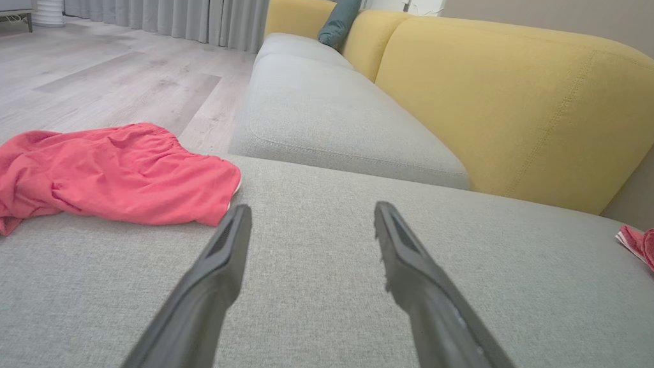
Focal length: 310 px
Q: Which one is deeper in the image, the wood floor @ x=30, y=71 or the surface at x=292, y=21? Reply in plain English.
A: Of the two, the surface at x=292, y=21 and the wood floor @ x=30, y=71, the farther is the surface at x=292, y=21.
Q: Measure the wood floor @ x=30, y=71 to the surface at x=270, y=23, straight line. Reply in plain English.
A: The surface at x=270, y=23 lies at a distance from the wood floor @ x=30, y=71 of about 1.76 m.
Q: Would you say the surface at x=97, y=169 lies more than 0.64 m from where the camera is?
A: No
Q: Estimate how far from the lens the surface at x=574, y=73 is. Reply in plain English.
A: The distance between the lens and the surface at x=574, y=73 is 0.62 m.
